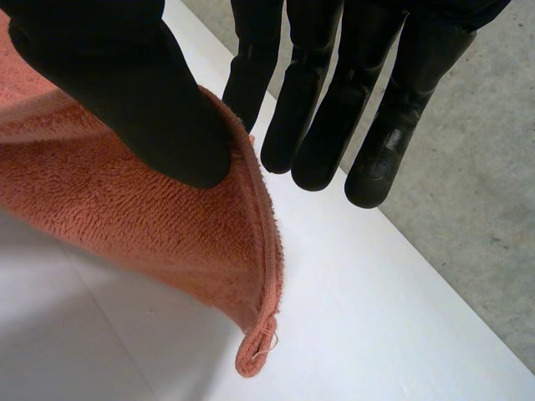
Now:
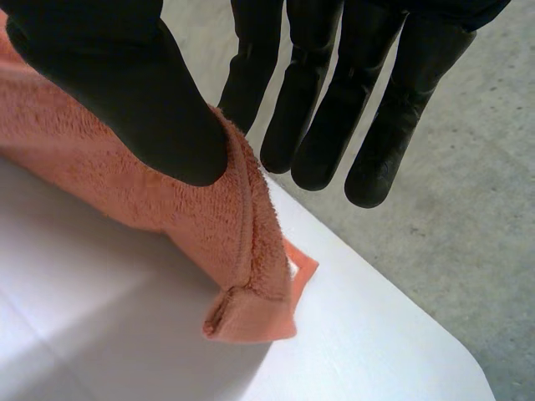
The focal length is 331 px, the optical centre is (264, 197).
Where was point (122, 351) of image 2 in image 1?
[185, 337]
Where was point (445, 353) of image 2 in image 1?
[518, 386]
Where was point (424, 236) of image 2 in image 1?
[507, 248]
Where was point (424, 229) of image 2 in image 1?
[508, 241]
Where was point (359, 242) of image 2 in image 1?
[426, 245]
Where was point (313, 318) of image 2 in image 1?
[379, 324]
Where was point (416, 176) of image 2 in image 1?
[508, 180]
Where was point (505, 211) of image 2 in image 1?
out of view
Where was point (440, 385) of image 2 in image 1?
out of view
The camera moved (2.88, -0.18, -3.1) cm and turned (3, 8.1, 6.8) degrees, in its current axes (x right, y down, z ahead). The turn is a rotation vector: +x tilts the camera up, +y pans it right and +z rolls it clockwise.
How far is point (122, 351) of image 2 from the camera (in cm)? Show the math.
Match in image 1: (185, 337)
Lens distortion: small
Without the rotation = (185, 337) rotated by (-3, -8.1, -6.8) degrees = (151, 376)
Shift in x = 151 − 122 = 29 px
Pixels from centre = 151 − 264 = -113 px
Depth = (focal length × move right − pixels from centre × move ahead) ÷ shift = (331 × 2.88 − (-113) × (-3.1)) ÷ 29 = (953.28 − 350.3) ÷ 29 = 602.98 ÷ 29 = 20.8 cm
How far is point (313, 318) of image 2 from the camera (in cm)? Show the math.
Match in image 1: (379, 324)
Lens distortion: small
Without the rotation = (379, 324) rotated by (-3, -8.1, -6.8) degrees = (345, 327)
Shift in x = 345 − 313 = 32 px
Pixels from centre = 345 − 264 = 81 px
Depth = (focal length × move right − pixels from centre × move ahead) ÷ shift = (331 × 2.88 − 81 × (-3.1)) ÷ 32 = (953.28 − (-251.1)) ÷ 32 = 1204.38 ÷ 32 = 37.6 cm
